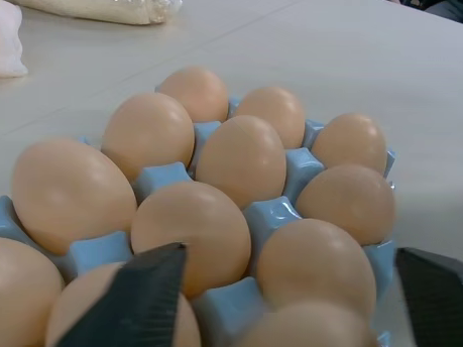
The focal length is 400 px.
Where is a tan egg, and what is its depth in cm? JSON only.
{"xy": [72, 196], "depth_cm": 12.9}
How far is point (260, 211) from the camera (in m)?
0.15
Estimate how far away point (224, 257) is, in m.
0.13
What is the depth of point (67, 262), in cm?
13.1
